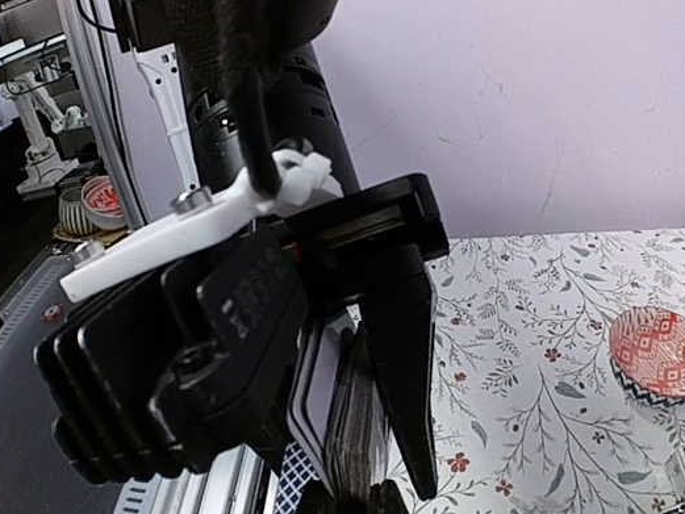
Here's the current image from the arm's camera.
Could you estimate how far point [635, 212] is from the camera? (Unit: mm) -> 642 mm
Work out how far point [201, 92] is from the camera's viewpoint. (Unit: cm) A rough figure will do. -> 14 cm
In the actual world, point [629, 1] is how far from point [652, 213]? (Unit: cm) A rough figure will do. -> 36 cm
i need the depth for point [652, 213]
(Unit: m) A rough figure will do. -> 0.64 m
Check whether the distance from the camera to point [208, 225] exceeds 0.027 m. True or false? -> true
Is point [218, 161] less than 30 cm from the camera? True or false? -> true
